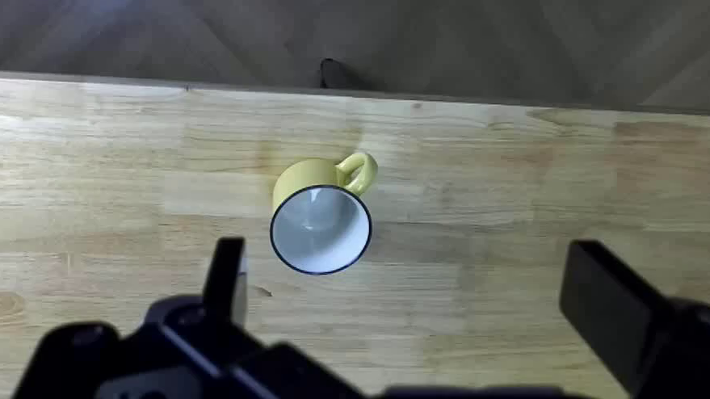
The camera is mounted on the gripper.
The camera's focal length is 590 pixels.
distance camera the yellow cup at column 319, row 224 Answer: Approximately 64.1 cm.
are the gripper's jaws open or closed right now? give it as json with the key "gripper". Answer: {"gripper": "open"}
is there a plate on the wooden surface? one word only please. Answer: no
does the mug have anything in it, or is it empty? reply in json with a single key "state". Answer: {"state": "empty"}
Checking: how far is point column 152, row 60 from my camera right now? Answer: Approximately 126.5 cm.
